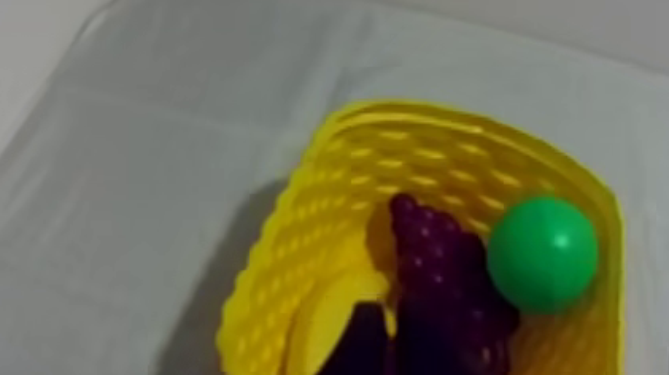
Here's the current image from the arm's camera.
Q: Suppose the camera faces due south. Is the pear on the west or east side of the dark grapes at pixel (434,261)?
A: West
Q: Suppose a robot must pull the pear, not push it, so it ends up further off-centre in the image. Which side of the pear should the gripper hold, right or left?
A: Right
